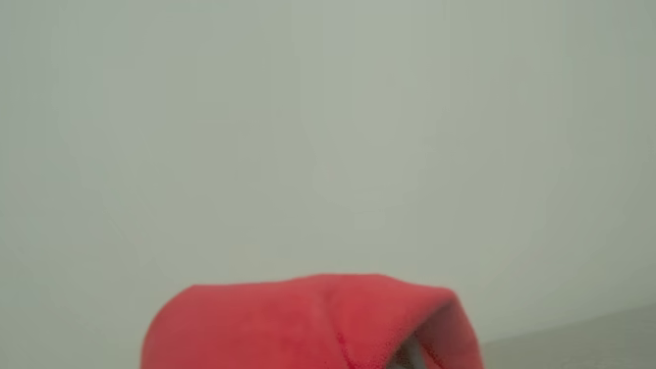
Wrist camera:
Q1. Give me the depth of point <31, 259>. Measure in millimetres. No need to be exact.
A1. Maybe 618 mm.

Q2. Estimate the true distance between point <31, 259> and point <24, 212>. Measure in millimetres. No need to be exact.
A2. Approximately 61 mm.

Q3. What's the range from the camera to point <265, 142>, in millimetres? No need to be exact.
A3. About 631 mm from the camera.

